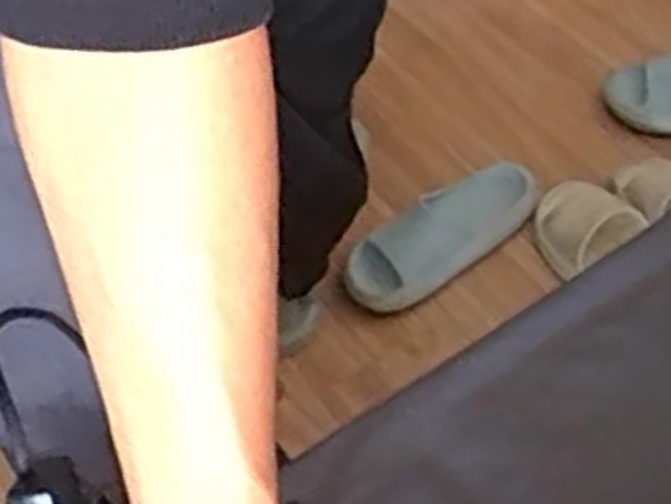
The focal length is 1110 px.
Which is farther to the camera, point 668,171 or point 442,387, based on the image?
point 668,171

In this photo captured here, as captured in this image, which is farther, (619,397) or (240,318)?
(619,397)

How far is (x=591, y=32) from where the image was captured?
157.6 centimetres

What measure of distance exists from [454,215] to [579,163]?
19.5cm

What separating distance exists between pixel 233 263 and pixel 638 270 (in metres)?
0.464

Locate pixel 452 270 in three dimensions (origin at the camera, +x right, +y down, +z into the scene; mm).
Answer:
(136, 21, 1284)

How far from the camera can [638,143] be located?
139.9 centimetres

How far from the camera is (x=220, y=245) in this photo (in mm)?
361

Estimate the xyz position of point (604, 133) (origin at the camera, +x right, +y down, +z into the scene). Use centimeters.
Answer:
(35.0, -15.4, 141.8)

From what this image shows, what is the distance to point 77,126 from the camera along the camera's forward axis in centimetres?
35.2

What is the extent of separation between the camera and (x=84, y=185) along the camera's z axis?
1.170 ft

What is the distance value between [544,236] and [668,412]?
2.131 ft

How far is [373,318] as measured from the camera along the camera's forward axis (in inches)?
49.68

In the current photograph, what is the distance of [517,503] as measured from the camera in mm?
641

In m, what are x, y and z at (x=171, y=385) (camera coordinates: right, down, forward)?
(-0.053, 0.044, 0.371)

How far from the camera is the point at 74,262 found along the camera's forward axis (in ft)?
1.237

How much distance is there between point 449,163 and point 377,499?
81.4 cm

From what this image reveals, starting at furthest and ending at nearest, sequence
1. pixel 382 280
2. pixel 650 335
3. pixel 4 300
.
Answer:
pixel 382 280
pixel 650 335
pixel 4 300

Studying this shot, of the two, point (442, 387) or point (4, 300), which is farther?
point (442, 387)

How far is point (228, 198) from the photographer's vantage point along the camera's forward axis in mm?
358

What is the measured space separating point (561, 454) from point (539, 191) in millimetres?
711

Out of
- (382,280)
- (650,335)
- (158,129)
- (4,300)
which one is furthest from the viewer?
(382,280)

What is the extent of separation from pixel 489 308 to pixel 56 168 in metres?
0.940
